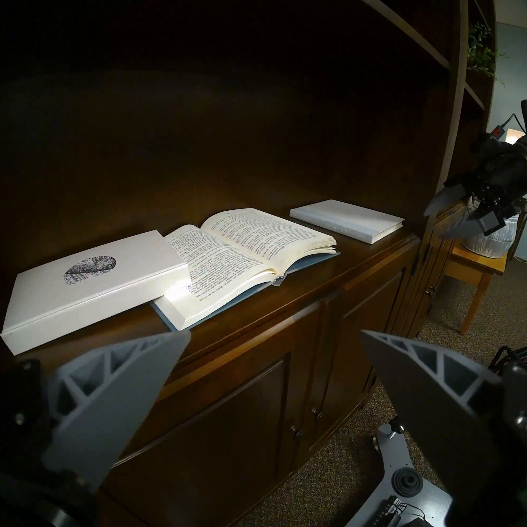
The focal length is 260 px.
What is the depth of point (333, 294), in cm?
40.6
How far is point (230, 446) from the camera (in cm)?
36.8
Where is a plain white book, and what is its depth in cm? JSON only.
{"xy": [60, 297], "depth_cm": 27.8}
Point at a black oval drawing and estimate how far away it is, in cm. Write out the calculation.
Location: (96, 266)
Edge pixels: (63, 277), (114, 258)
Span in pixels = sqrt((114 - 63)**2 + (277 - 258)**2) = 54 px
Actual span ~ 7.3 cm
Distance from the camera = focal length * actual span / span in pixels = 260 * 7.3 / 54 = 35.1 cm
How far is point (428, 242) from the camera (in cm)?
70.3
